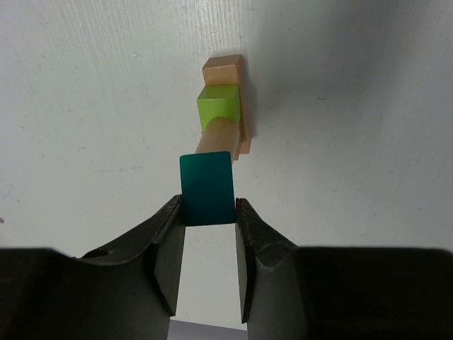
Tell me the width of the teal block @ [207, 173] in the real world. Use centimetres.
approx. 2.6 cm
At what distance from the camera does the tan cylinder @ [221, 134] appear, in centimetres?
approx. 17.2 cm
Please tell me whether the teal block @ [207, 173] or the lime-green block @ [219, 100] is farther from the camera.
the lime-green block
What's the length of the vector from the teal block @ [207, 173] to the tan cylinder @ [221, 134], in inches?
approx. 1.6 in
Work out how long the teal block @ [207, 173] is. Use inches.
approx. 1.4 in
